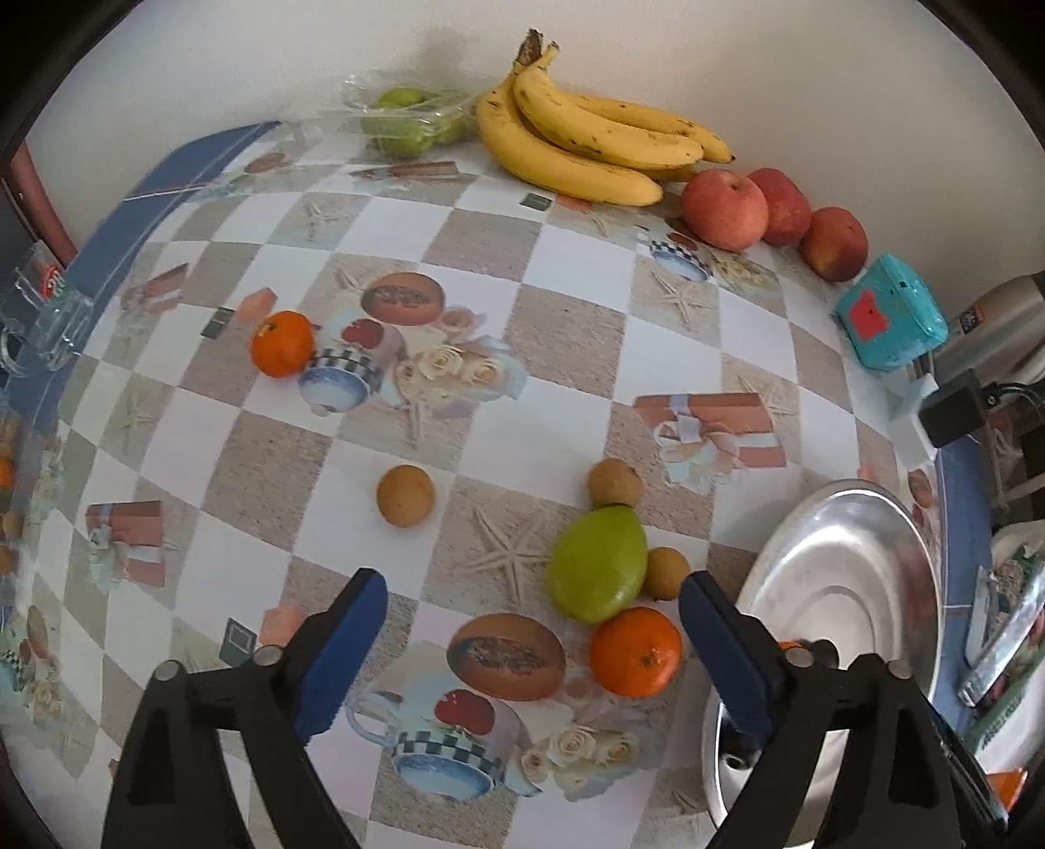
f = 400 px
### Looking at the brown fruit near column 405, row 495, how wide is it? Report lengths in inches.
about 1.0 inches

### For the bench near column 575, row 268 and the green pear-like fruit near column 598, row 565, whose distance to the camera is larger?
the bench

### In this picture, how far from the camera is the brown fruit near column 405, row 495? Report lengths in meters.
about 0.161 meters

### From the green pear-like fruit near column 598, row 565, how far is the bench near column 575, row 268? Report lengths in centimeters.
about 18.5 centimeters

